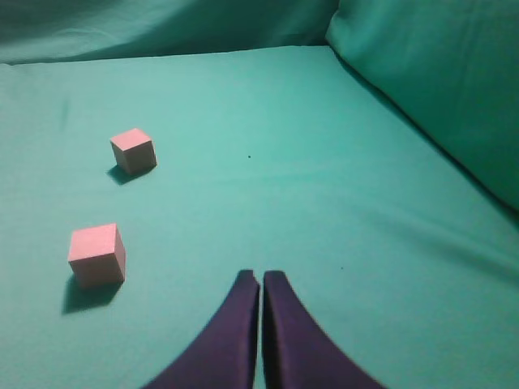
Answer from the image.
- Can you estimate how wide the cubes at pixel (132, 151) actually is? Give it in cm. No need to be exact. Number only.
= 4
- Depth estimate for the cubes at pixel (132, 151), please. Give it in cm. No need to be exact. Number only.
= 38
